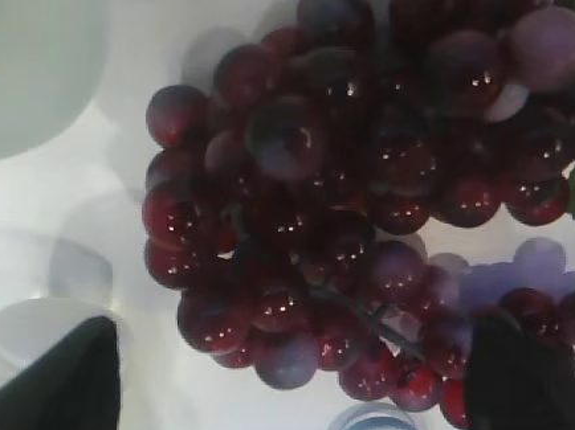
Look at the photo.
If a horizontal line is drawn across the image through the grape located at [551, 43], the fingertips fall below it.
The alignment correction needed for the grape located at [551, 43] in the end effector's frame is 53 mm right and 53 mm up.
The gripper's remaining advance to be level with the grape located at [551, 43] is 37 mm.
